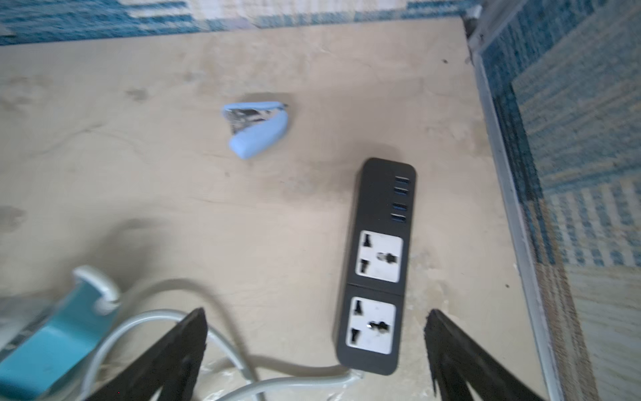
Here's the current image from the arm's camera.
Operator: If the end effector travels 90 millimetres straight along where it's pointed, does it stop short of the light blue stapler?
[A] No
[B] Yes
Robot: B
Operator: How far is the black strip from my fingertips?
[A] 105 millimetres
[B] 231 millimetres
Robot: A
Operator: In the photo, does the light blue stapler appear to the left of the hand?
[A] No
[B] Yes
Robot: B
